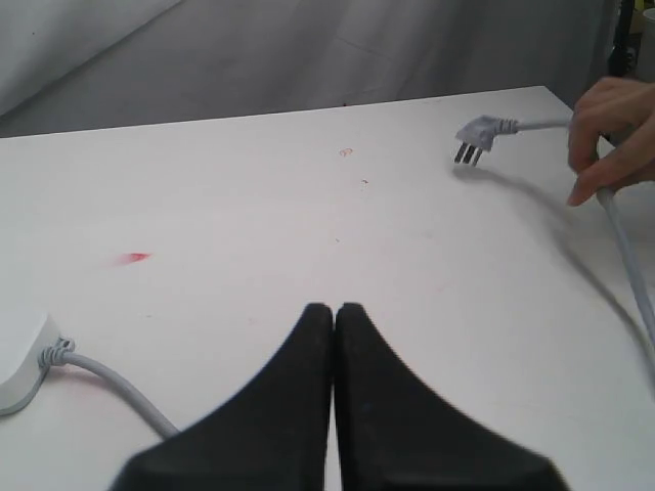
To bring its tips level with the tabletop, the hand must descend 7 inches.
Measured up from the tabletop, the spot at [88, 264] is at 0 inches.
